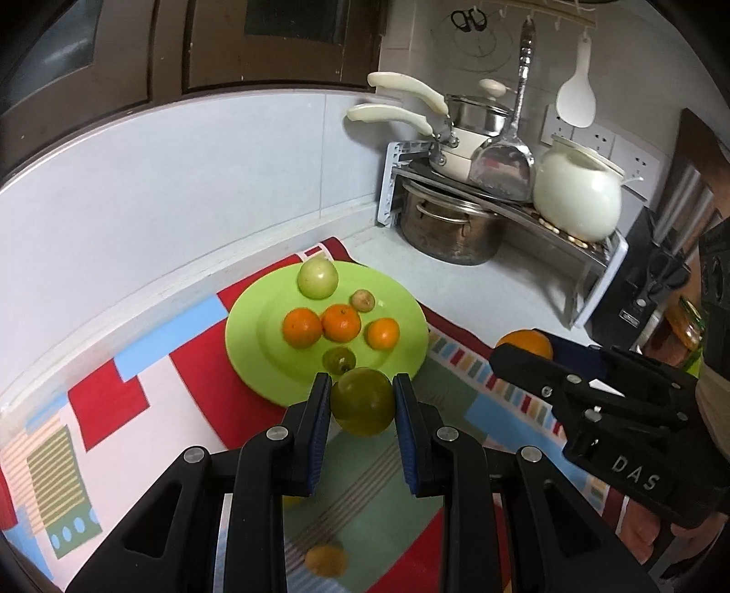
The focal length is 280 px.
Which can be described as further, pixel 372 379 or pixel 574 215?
pixel 574 215

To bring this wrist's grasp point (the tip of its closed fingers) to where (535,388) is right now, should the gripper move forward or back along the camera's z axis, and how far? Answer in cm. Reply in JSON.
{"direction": "back", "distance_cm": 2.5}

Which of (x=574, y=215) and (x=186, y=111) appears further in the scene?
(x=574, y=215)

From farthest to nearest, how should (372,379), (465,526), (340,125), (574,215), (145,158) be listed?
(340,125) → (574,215) → (145,158) → (372,379) → (465,526)

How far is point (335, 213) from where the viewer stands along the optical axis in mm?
442

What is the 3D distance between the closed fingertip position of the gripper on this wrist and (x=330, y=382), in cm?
2.0

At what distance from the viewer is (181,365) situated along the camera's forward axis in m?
0.25

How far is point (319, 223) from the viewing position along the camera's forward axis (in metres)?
0.41

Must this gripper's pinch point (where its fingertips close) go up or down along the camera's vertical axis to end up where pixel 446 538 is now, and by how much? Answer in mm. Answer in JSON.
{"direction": "down", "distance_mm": 18}

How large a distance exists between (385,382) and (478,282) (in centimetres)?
36.2

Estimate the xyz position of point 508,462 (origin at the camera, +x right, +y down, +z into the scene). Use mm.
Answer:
(44, 46, 67)

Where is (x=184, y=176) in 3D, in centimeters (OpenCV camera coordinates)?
(-18.7, -14.0, 22.8)

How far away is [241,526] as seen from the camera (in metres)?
0.04

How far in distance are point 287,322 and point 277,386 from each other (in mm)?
65

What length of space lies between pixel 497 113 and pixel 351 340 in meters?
0.39

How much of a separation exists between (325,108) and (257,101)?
0.353 feet

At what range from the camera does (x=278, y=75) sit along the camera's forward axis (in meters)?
0.28

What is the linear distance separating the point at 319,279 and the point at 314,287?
0.01 meters

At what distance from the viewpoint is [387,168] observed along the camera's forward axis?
427mm

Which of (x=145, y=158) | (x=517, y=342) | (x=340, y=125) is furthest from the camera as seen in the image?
(x=340, y=125)

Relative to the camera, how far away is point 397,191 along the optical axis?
0.48 m

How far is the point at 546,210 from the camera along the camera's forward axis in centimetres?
31.3

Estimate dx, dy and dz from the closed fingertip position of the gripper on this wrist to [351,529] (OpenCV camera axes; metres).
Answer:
(-0.007, 0.132, 0.034)

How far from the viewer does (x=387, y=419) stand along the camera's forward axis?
110 mm

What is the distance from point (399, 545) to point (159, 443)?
0.738 ft

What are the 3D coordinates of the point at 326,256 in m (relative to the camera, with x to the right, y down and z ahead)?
(-0.051, -0.076, 0.397)

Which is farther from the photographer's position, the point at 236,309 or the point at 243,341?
the point at 236,309
